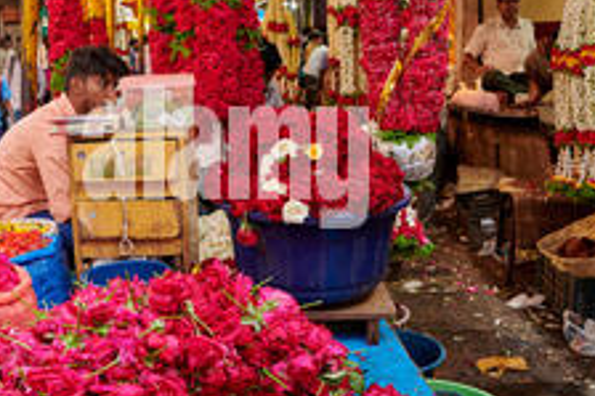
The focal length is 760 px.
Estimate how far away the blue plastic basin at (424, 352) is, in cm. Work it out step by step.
Endpoints: (396, 330), (434, 372)
Real span ≈ 30.6 cm
Span in the image = sqrt((434 - 396)^2 + (372 - 330)^2) = 57 px
Depth = focal length * real span / span in the image = 760 * 30.6 / 57 = 408.0 cm
